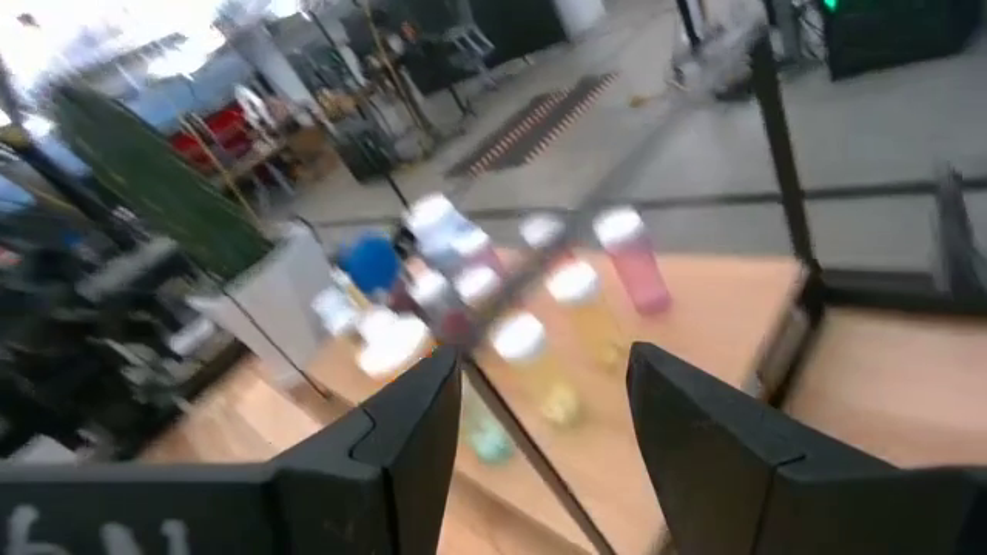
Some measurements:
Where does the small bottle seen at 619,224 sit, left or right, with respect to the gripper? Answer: Right.
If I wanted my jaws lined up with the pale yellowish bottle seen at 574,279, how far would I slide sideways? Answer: Right 1.1 inches.
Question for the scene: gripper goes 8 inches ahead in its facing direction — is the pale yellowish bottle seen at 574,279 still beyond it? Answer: No.
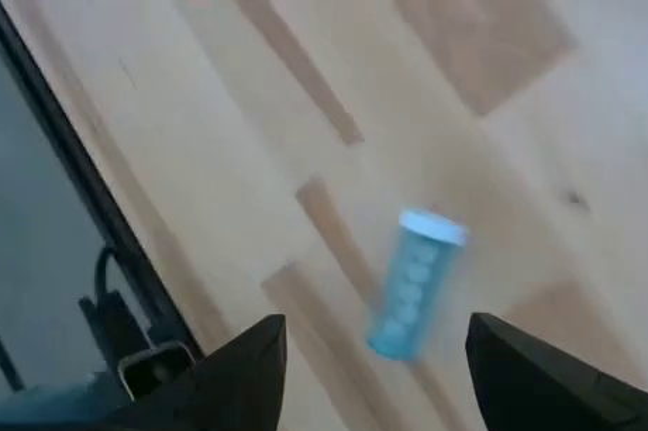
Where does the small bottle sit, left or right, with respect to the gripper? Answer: Right.
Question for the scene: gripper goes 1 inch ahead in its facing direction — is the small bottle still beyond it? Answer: Yes.
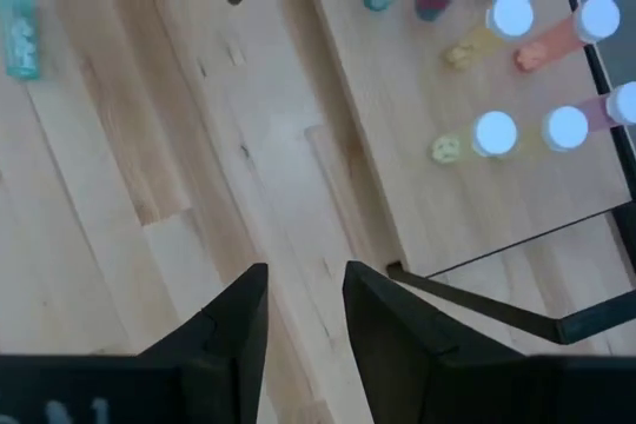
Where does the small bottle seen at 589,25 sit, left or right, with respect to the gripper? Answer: Right.
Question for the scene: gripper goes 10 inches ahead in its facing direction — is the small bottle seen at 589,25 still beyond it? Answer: No.
